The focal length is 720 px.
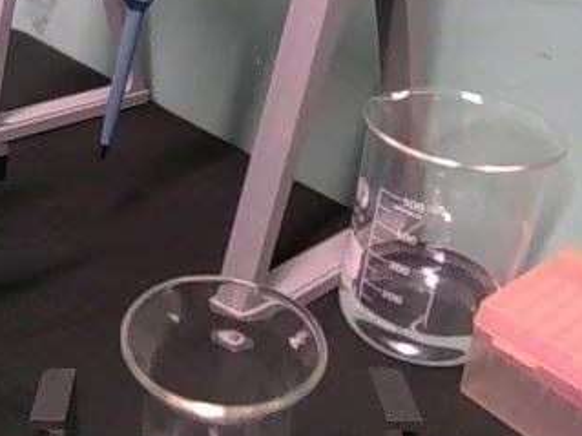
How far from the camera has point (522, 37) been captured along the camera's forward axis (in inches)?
15.49

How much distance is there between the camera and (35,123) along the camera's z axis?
55.7 cm

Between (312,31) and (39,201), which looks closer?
(312,31)

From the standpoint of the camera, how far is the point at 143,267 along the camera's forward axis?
16.78 inches

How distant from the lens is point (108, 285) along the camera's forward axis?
408 millimetres

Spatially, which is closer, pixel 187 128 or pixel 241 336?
pixel 241 336

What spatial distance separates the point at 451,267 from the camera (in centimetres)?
35.5

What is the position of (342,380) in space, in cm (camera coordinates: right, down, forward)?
(2.4, 8.0, 36.9)

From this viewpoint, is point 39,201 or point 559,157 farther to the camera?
point 39,201

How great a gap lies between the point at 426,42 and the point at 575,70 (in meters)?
0.087

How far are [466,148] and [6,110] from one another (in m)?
0.401

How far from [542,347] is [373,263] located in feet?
0.275

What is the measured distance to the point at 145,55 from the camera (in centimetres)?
63.3

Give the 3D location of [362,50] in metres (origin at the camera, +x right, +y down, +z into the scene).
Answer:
(0.046, -0.110, 0.474)

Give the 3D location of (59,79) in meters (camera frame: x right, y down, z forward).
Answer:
(-0.224, -0.135, 0.668)

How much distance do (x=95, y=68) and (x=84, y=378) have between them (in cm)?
43.5

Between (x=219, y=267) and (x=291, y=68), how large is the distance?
14.9 cm

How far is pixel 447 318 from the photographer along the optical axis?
1.215 feet

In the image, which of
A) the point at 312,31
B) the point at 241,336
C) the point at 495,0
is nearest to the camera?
the point at 241,336

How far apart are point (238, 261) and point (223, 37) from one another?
0.814ft

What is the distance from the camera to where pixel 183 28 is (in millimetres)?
586

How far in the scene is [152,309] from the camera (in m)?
0.172

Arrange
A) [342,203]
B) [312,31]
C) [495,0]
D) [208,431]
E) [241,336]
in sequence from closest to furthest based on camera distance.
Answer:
[208,431]
[241,336]
[312,31]
[495,0]
[342,203]
